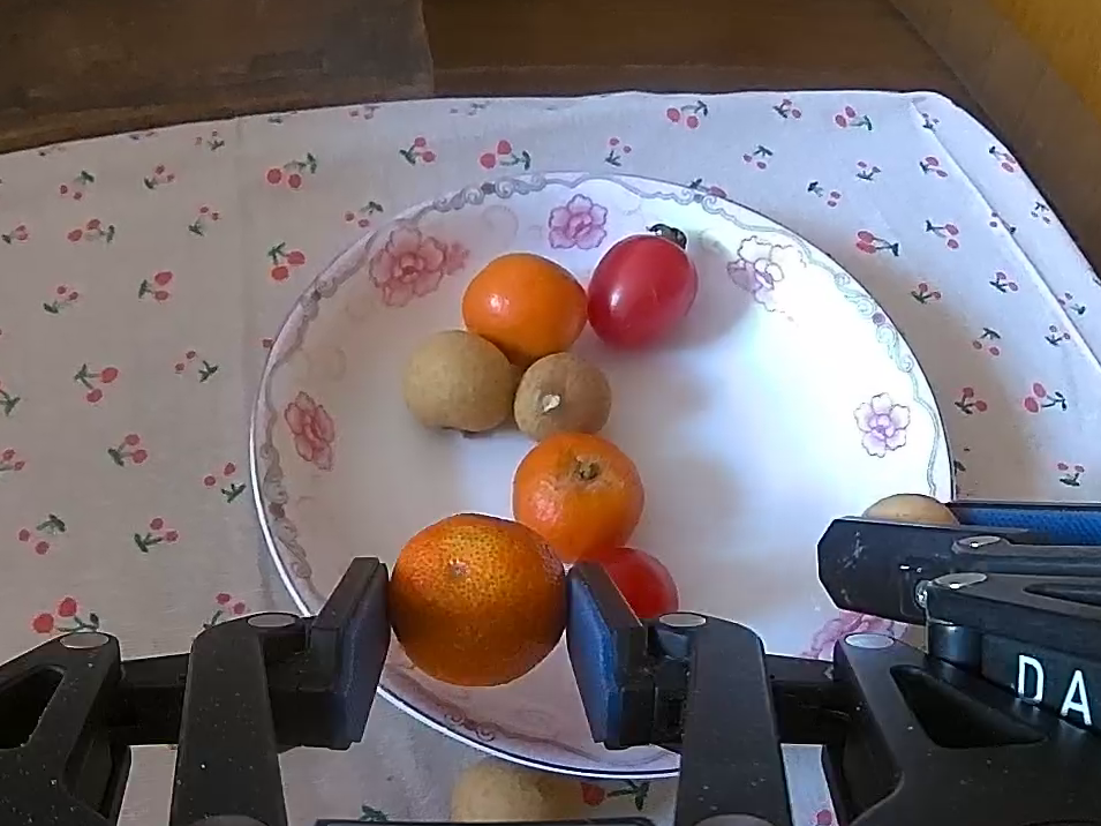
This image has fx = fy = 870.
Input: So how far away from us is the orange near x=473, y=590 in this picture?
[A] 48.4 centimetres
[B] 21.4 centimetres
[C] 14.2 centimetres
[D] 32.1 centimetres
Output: C
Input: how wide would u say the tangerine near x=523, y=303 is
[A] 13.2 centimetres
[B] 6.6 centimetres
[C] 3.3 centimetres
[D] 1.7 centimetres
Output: C
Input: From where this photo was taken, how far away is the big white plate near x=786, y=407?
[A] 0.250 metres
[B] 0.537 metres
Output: A
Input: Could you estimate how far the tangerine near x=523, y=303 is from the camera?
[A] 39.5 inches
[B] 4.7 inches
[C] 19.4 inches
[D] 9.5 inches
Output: D
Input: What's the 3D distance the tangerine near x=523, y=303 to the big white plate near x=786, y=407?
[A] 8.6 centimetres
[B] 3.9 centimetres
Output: A
